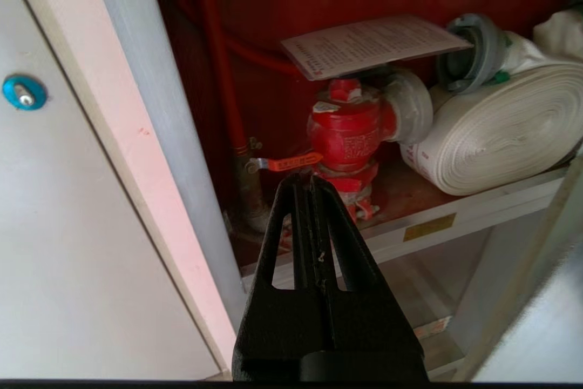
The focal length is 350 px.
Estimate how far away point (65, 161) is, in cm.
56.2
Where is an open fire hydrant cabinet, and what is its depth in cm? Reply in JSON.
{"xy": [183, 141], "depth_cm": 34.6}
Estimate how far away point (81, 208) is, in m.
0.625
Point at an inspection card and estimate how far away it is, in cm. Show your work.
Pixel: (372, 45)
Edge pixels: (292, 62), (442, 28)
Span in the image = sqrt((442 - 292)**2 + (62 - 28)**2) = 154 px
Real span ~ 19.6 cm
Depth = focal length * real span / span in the image = 350 * 19.6 / 154 = 44.5 cm
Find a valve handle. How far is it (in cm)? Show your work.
Pixel: (291, 161)
Edge pixels: (245, 167), (320, 159)
Span in the image = sqrt((320 - 245)**2 + (167 - 159)**2) = 75 px
Real span ~ 10.3 cm
Depth = focal length * real span / span in the image = 350 * 10.3 / 75 = 48.1 cm
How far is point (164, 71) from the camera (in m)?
0.299
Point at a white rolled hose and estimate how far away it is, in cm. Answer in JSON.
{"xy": [507, 127], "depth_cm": 54.4}
